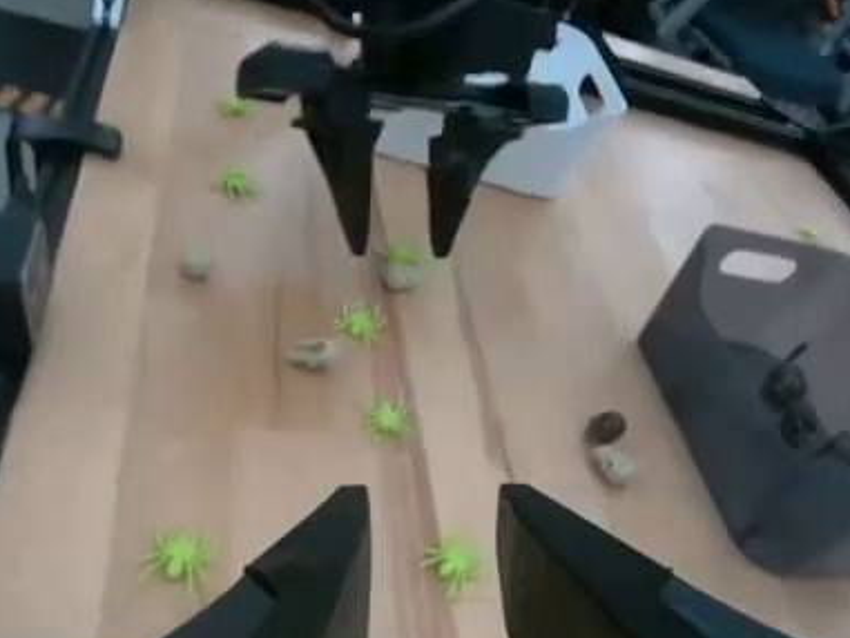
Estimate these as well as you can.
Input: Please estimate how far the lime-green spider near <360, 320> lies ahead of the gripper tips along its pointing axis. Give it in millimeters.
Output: I'd say 291 millimeters.
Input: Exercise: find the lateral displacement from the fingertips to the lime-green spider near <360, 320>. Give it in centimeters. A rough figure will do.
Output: 1 centimeter to the left, approximately.
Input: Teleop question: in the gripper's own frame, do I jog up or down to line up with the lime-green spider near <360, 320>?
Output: You'd move down.
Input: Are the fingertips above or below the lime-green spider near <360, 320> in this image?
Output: The fingertips appear below the lime-green spider near <360, 320> in the image.
